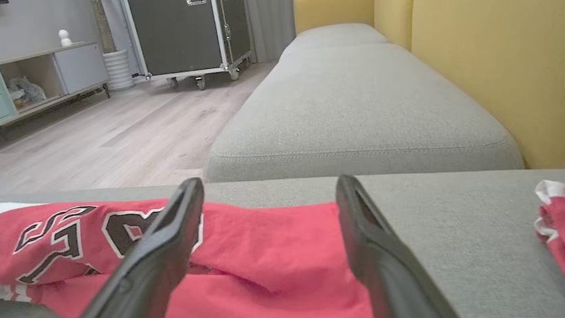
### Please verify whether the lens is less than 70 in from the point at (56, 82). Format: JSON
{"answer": false}

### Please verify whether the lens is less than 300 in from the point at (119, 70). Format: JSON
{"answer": true}

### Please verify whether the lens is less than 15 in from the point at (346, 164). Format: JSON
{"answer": false}

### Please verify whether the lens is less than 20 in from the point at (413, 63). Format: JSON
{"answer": false}

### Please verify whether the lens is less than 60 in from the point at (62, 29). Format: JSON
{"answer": false}

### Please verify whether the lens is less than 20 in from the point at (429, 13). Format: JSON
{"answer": false}

